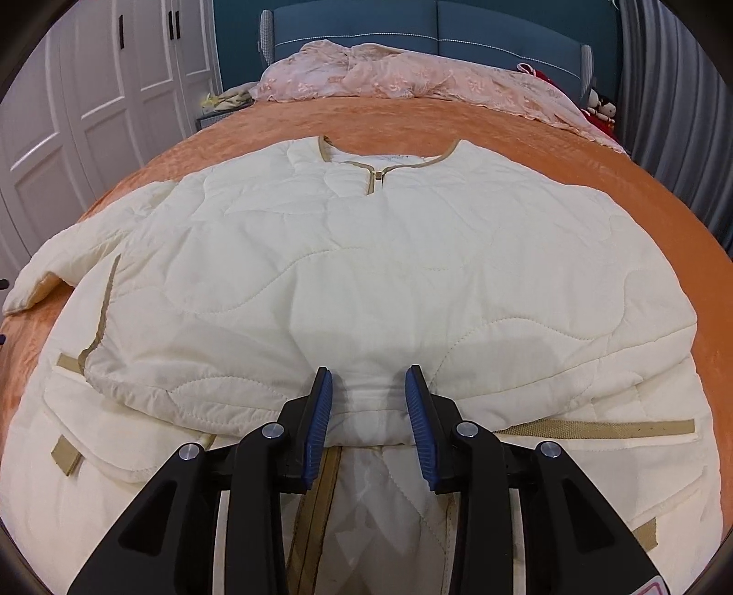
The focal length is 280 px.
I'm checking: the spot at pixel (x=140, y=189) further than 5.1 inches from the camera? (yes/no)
yes

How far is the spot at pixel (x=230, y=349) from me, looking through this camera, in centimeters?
about 11.2 centimeters

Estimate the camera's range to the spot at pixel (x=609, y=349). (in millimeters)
about 95 millimeters

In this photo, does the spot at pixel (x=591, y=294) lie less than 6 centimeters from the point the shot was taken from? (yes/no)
no

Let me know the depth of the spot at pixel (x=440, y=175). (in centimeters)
about 22.5 centimeters

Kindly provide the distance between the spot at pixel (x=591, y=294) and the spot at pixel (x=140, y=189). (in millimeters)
about 429 millimeters

